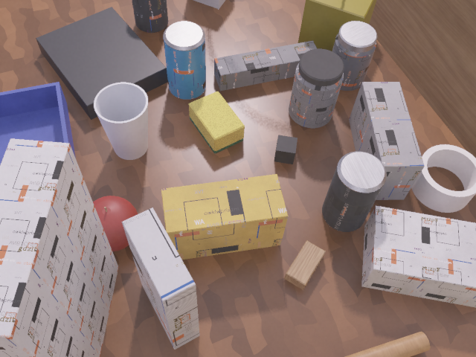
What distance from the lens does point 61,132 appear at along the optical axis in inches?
33.02

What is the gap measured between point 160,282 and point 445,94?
0.827 metres

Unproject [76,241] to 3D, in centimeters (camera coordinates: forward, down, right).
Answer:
(51.7, 6.3, -16.3)

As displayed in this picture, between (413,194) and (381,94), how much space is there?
16.4 cm

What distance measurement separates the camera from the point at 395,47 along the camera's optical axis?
3.943ft

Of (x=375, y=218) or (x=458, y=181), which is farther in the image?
(x=458, y=181)

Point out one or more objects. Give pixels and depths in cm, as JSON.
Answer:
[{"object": "can", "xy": [353, 190], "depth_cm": 66.6}, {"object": "block", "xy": [304, 265], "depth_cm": 71.0}]

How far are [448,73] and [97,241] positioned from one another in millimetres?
814

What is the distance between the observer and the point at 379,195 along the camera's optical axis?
0.785 meters

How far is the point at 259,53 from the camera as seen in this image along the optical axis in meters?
0.904

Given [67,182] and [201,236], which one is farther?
[201,236]

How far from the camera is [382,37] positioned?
4.055ft

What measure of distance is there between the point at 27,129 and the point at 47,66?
0.474 feet

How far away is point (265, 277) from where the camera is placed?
28.39 inches

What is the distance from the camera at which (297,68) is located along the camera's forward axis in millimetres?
804

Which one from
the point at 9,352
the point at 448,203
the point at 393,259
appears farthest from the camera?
the point at 448,203

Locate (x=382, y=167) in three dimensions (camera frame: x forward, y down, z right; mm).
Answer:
(681, -14, 193)

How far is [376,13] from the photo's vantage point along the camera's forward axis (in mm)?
1227
